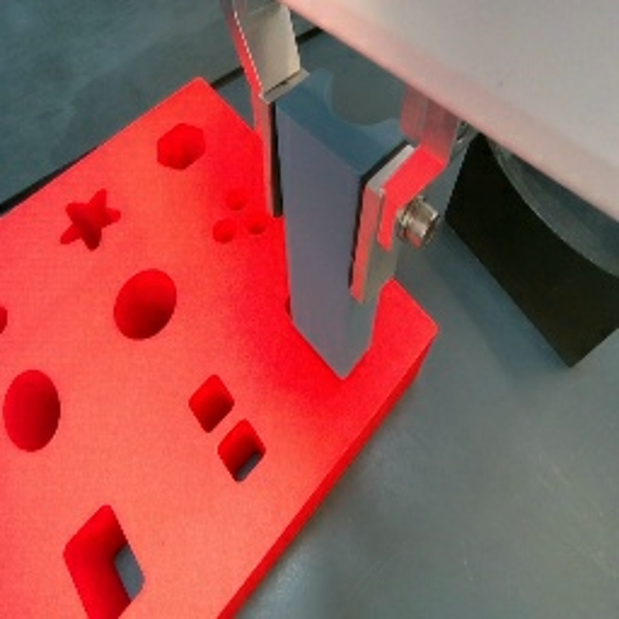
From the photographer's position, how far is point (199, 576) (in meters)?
0.163

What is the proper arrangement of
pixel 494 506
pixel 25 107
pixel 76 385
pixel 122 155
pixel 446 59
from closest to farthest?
pixel 446 59 < pixel 76 385 < pixel 494 506 < pixel 122 155 < pixel 25 107

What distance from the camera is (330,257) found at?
0.457ft

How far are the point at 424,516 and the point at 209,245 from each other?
174mm

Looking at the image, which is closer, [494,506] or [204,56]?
[494,506]

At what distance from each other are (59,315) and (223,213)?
0.340 ft

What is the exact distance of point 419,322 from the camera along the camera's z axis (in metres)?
0.207

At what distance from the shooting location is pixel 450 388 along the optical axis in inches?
9.65

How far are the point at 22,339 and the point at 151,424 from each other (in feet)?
0.286

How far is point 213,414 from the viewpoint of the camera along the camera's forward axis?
218 millimetres

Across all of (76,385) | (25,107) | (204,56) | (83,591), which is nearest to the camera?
(83,591)

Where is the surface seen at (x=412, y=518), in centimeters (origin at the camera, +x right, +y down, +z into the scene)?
(6.3, 8.9, 21.7)

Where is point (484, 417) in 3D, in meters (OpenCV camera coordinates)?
(0.115, 0.050, 0.238)

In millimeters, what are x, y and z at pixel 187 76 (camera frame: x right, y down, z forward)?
(-105, -162, 343)

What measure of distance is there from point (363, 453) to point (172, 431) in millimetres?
112

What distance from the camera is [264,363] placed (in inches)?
7.86

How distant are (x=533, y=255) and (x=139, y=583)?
27.7 centimetres

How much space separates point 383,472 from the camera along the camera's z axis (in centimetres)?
22.6

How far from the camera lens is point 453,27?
67 mm

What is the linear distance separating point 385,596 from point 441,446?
7.3cm

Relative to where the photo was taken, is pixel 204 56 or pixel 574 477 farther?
pixel 204 56

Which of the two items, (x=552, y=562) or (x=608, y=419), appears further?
(x=608, y=419)

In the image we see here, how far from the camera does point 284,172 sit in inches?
5.38
